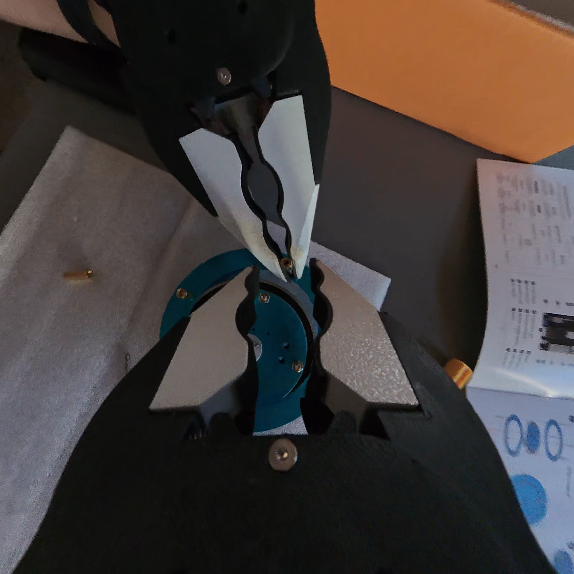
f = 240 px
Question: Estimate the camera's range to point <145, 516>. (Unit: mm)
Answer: Close to 42 mm.

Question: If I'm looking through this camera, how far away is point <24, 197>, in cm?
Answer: Roughly 17.8 cm.

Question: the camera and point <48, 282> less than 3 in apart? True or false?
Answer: false

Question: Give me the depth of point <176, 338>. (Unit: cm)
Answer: Approximately 8.4 cm.

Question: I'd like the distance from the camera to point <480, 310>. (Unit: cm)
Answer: Depth: 20.8 cm.

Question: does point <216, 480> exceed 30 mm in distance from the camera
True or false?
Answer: true

